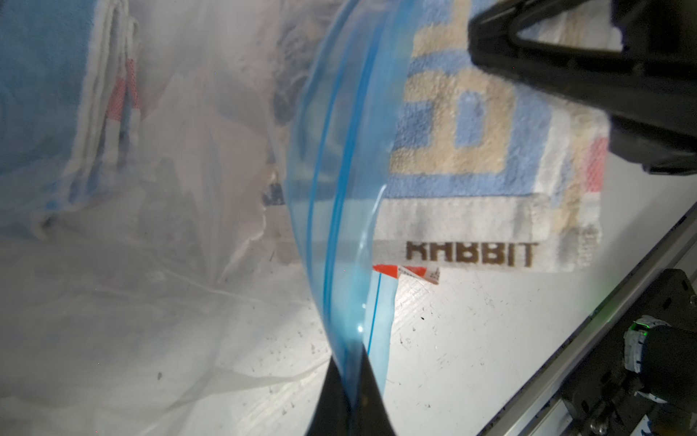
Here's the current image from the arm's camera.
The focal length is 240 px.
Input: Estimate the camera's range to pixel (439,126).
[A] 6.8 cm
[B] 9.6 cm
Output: [B] 9.6 cm
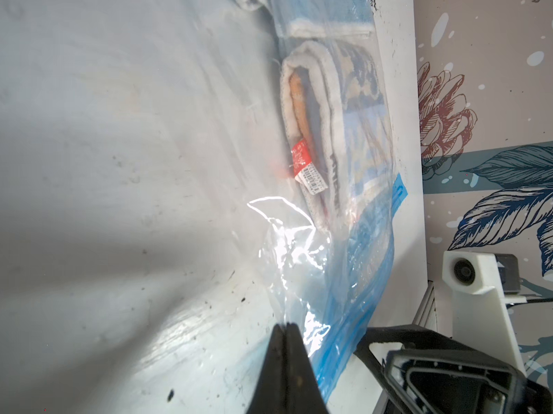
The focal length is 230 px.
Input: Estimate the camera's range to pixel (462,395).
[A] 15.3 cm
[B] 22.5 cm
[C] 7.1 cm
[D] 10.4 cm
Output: [A] 15.3 cm
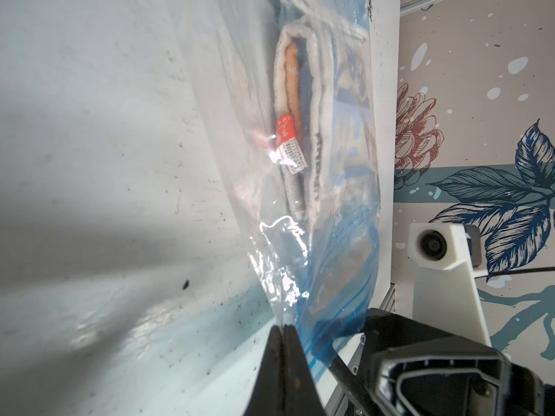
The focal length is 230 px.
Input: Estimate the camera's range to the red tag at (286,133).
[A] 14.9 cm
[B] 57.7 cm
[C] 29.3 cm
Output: [A] 14.9 cm
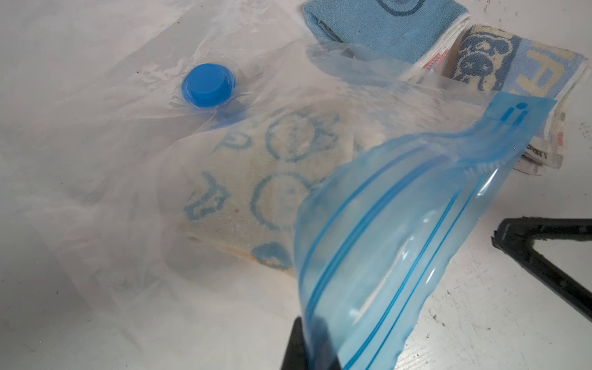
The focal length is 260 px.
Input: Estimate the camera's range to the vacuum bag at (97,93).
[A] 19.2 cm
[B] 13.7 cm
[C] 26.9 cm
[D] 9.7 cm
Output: [C] 26.9 cm
